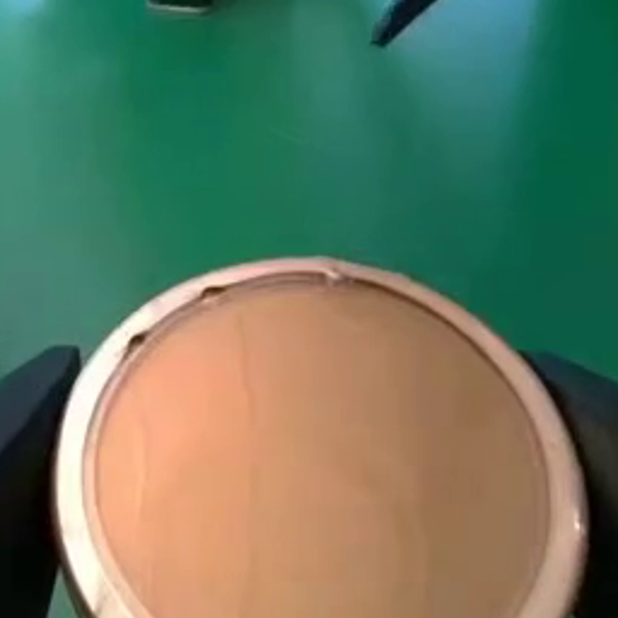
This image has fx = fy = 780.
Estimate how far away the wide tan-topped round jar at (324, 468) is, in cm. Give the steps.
Real size ≈ 5.6 cm
Opposite edges: (54, 468), (580, 468)
Apparent size = 580 - 54 = 526 px
Distance = focal length × real size / apparent size = 780 × 5.6 / 526 = 8.3 cm
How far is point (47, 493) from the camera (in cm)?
9.0
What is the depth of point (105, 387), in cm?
9.1
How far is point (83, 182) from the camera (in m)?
0.285
